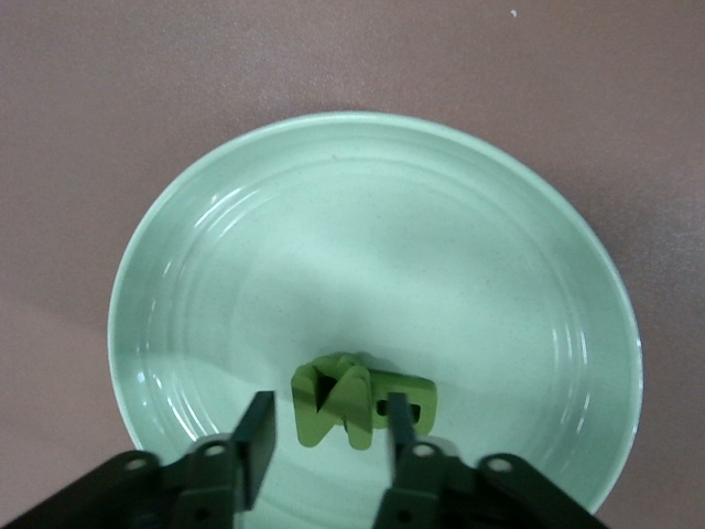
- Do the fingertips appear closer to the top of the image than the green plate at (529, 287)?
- no
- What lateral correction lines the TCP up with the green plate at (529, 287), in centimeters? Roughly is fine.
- 8 centimeters right
